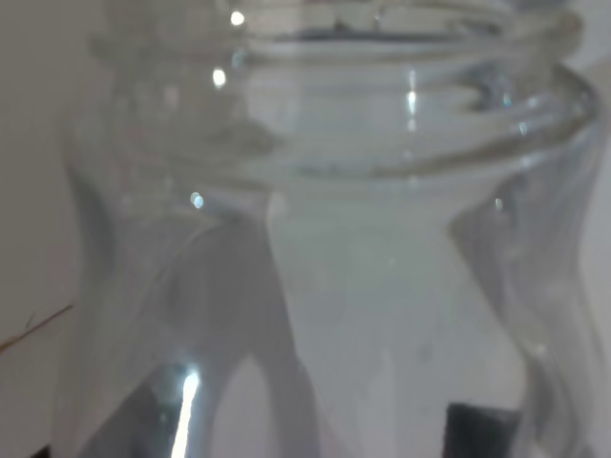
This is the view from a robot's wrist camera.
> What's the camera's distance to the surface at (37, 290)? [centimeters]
27.7 cm
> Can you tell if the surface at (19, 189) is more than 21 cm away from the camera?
Yes
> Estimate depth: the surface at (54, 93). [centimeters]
28.8 cm
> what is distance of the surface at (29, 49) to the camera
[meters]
0.289 m
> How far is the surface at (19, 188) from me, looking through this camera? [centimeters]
28.0 cm
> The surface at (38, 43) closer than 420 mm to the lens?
Yes
